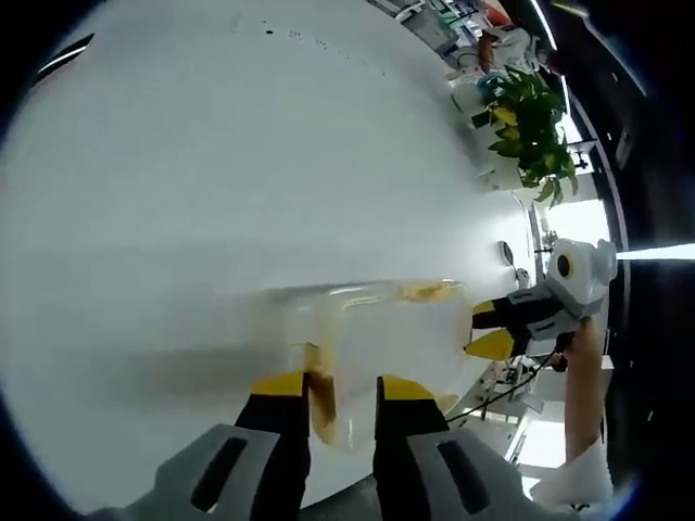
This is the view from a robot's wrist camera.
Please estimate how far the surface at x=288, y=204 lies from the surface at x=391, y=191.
13.1 cm
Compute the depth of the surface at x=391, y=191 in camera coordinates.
25.2 cm
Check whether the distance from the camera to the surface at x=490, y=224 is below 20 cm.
no
